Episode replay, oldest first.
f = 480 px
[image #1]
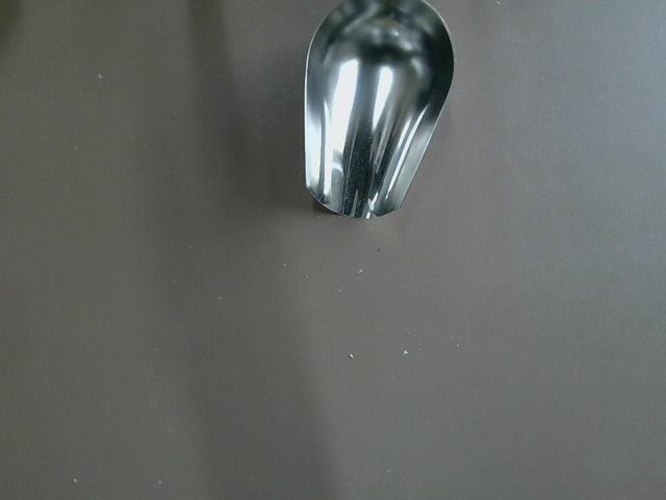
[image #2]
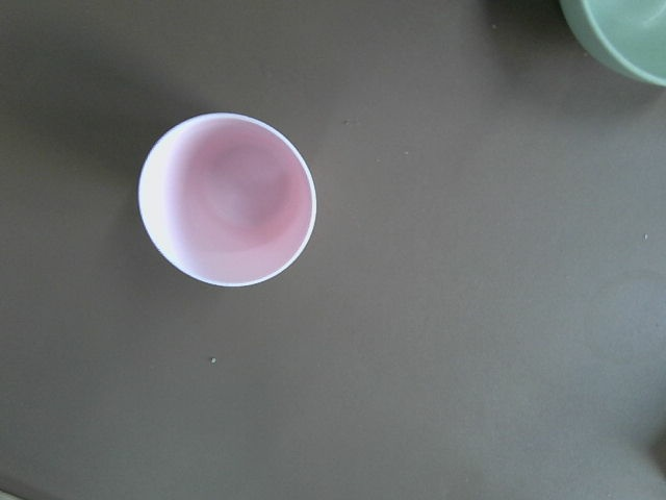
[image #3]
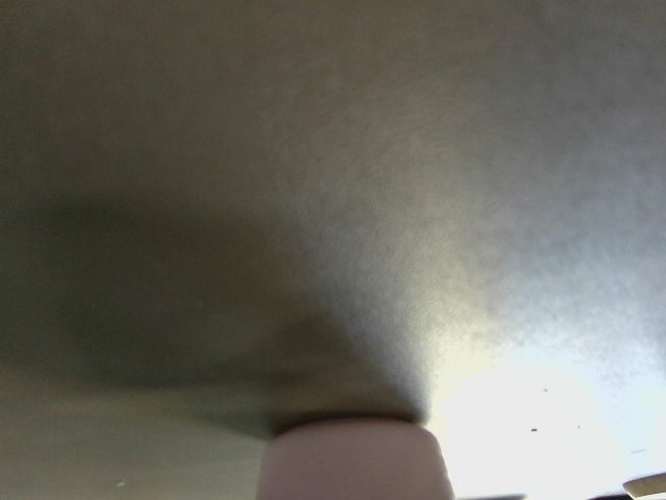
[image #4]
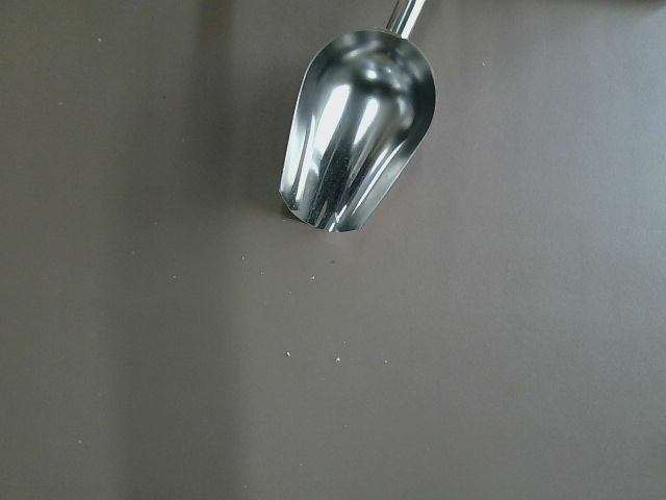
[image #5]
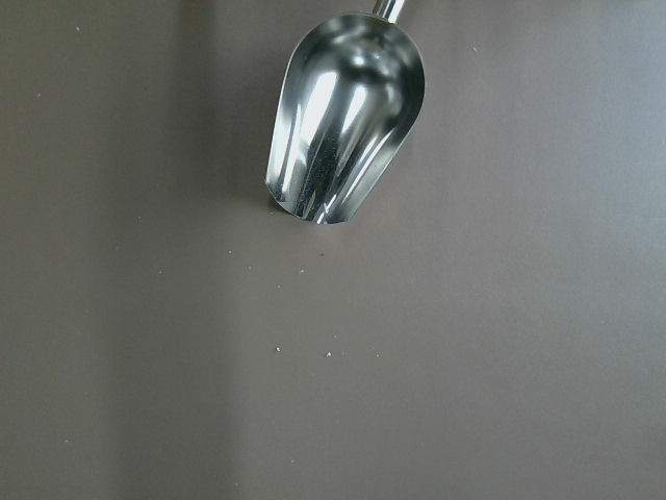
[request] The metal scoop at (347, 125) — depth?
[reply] 34.8 cm.
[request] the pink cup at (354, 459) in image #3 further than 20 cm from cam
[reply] No.
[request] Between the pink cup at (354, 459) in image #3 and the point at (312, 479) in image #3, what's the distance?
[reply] 1.2 cm.
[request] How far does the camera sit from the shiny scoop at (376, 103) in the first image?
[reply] 33.1 cm.
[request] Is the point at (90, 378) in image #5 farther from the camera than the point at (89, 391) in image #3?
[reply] Yes.
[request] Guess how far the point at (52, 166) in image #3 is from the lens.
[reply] 4.7 cm.
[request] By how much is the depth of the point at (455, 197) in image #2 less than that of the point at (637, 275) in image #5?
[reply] 8.8 cm.
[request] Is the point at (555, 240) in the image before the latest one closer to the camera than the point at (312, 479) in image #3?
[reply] No.
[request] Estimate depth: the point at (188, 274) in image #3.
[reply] 6.6 cm.
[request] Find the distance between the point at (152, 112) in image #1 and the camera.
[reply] 36.0 cm.
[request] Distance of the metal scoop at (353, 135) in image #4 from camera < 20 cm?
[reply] No.
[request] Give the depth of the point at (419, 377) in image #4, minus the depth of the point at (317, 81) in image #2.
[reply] 10.4 cm.
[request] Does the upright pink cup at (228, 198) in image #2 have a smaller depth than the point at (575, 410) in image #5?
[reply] Yes.
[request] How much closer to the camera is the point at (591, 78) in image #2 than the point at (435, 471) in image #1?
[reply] 5.8 cm.
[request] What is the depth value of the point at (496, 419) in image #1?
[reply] 34.8 cm.
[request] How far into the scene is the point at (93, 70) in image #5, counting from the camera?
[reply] 35.7 cm.
